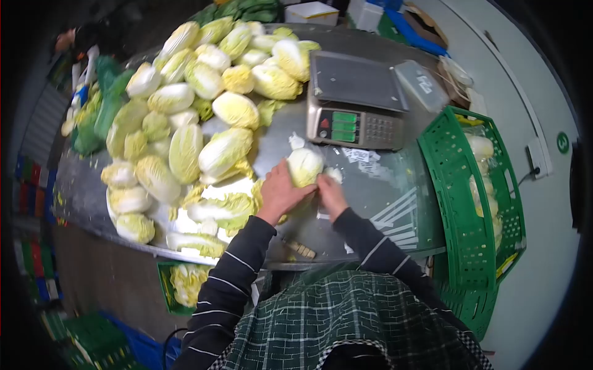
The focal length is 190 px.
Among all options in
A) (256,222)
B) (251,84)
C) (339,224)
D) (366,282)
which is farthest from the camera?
(251,84)

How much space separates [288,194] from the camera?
0.393 m

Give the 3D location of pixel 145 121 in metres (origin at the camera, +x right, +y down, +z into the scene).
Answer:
(-0.476, -0.201, 0.436)

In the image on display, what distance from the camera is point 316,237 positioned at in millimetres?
530

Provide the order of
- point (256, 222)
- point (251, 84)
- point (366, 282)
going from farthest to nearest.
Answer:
point (251, 84)
point (256, 222)
point (366, 282)

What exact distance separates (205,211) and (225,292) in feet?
0.952

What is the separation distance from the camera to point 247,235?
342 mm

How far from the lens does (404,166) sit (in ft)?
1.944

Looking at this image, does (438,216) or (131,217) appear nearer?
(131,217)

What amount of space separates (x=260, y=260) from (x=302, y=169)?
0.235 meters

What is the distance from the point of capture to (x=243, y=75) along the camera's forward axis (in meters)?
0.471

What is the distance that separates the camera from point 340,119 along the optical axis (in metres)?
0.542

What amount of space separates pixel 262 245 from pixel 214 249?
22.7 cm

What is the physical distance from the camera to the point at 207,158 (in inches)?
18.44

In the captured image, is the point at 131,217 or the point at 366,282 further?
the point at 131,217

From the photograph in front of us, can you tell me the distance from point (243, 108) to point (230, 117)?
47 mm

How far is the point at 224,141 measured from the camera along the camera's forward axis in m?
0.473

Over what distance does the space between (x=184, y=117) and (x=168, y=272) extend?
1047 millimetres

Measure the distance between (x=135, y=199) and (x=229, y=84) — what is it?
1.563 ft

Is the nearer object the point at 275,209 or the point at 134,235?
the point at 275,209

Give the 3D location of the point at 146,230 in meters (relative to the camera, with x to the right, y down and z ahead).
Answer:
(-0.442, 0.136, 0.424)

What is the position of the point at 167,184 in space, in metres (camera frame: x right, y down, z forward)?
(-0.370, -0.003, 0.459)

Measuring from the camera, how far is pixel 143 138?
426 millimetres
